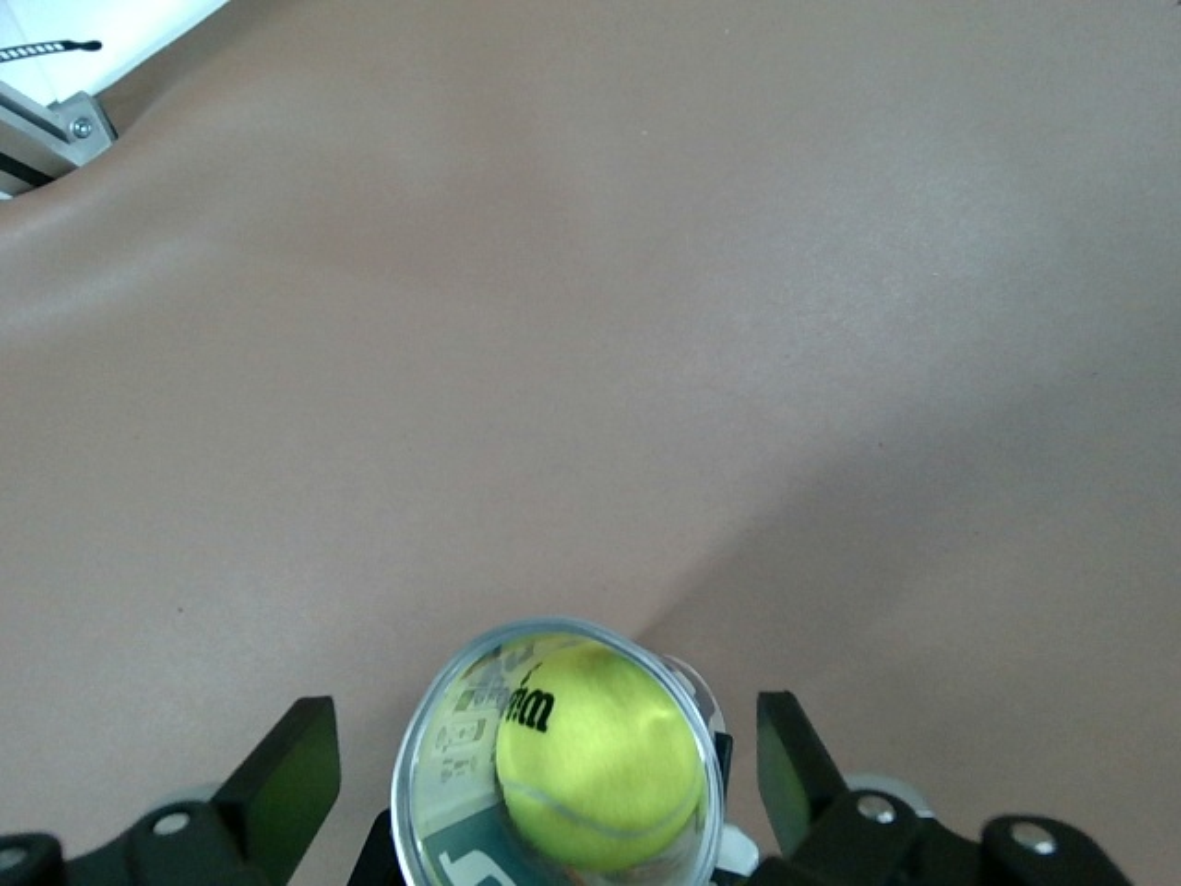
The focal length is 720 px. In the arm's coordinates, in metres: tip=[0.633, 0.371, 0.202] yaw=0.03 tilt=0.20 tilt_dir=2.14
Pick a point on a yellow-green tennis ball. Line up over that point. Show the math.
Yellow-green tennis ball: at (600, 774)
Where the gripper would land: (559, 682)
Offset right in the image ≈ 0.010 m
Offset up in the image ≈ -0.019 m
Image right, in the arm's axes = (cos(yaw), sin(yaw)) = (cos(0.03), sin(0.03)) = (1.000, 0.030)
Image up, in the arm's axes = (-sin(yaw), cos(yaw)) = (-0.030, 1.000)
Move = offset right × image right + offset up × image up = 0.010 × (1.000, 0.030) + (-0.019) × (-0.030, 1.000) = (0.011, -0.019) m
Goal = tip + move = (0.633, 0.371) + (0.011, -0.019) = (0.644, 0.352) m
Length of the move = √(0.011² + (-0.019)²) = 0.022 m
Lined up before moving (within 0.02 m)? 0.022 ≥ 0.02, so no
